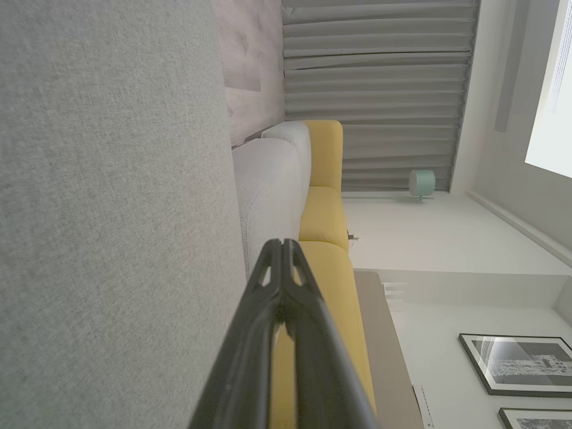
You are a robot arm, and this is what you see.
1. Guess how far the surface at (x=528, y=350) is from the lens.
A) 1.6 m B) 0.8 m C) 3.3 m D) 0.4 m
A)
2. distance camera the surface at (x=426, y=115)
A) 3.4 m B) 1.6 m
A)
3. Give the 3D distance separating the surface at (x=423, y=145) and the surface at (x=427, y=261).
A) 1.9 m B) 3.4 m
A)
4. Need the farther of the surface at (x=427, y=261) and the surface at (x=84, y=364) from the camera.
A) the surface at (x=427, y=261) B) the surface at (x=84, y=364)
A)
5. what depth is the surface at (x=240, y=128) at
A) 3.3 m B) 1.7 m C) 6.3 m
B)
6. what is distance of the surface at (x=228, y=21) to the camera
A) 1.4 m B) 6.2 m C) 3.0 m D) 0.7 m
A)
